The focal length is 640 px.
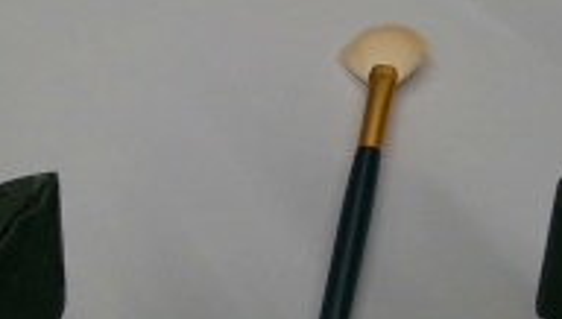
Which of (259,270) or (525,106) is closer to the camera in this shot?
(259,270)

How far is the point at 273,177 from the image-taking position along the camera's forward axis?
0.184m

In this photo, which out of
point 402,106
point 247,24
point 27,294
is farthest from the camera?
point 247,24

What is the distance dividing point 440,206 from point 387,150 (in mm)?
23

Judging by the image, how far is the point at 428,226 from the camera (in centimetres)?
17.5

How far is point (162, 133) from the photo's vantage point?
193 mm

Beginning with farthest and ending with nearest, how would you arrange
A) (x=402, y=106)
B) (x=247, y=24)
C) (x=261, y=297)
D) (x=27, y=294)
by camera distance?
(x=247, y=24) → (x=402, y=106) → (x=261, y=297) → (x=27, y=294)

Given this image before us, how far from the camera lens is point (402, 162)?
18.8 centimetres

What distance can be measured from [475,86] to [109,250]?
125mm

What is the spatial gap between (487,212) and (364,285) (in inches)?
1.67

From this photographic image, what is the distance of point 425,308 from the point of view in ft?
0.525

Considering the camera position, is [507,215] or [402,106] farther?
[402,106]

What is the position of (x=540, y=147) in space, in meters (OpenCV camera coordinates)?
(0.076, -0.003, 0.194)

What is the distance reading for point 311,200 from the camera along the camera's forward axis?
17.9 cm

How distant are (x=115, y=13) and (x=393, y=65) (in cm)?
10.1

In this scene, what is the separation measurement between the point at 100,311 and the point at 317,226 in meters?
0.061

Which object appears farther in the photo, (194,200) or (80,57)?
(80,57)

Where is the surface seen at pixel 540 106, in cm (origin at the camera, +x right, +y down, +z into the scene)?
(8.0, -1.6, 20.4)

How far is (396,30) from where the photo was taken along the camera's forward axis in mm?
216

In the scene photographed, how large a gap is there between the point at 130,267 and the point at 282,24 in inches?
4.14

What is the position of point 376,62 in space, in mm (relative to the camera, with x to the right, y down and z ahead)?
(30, -31, 209)

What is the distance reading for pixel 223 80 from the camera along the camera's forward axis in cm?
20.8

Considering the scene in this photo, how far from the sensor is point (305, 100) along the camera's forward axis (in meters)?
0.203
